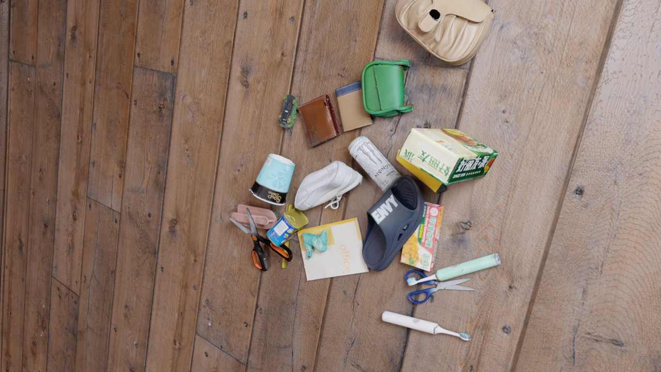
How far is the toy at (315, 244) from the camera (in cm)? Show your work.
Edge pixels: (305, 232), (309, 258)
Real span across the view: about 7.1 cm
Apparent span = sqrt((309 - 305)^2 + (258 - 232)^2) = 26 px
Focal length: about 470 px
Distance = focal length * real span / apparent span = 470 * 7.1 / 26 = 128.3 cm
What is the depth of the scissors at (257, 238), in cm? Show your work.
Edge pixels: (231, 217), (259, 269)
Real span across the view: about 17.1 cm
Apparent span = sqrt((259 - 231)^2 + (269 - 217)^2) = 59 px
Distance = focal length * real span / apparent span = 470 * 17.1 / 59 = 136.2 cm
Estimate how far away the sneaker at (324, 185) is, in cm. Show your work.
Edge pixels: (294, 207), (359, 173)
Real span across the view: about 19.4 cm
Apparent span = sqrt((359 - 294)^2 + (207 - 173)^2) = 73 px
Distance = focal length * real span / apparent span = 470 * 19.4 / 73 = 124.9 cm
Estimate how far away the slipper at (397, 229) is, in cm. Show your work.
Edge pixels: (417, 184), (363, 258)
Real span across the view: about 21.6 cm
Apparent span = sqrt((417 - 363)^2 + (258 - 184)^2) = 92 px
Distance = focal length * real span / apparent span = 470 * 21.6 / 92 = 110.3 cm
